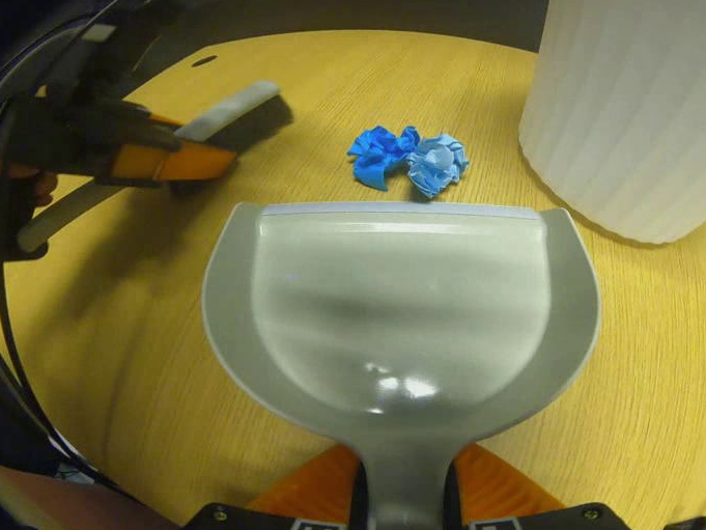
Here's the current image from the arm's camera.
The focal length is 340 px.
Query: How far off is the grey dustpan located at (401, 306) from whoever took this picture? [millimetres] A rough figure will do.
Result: ~168 mm
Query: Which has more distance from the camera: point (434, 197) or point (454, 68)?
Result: point (454, 68)
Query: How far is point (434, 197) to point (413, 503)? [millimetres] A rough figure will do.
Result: ~197 mm
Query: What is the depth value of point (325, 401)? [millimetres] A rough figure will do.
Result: ~147 mm
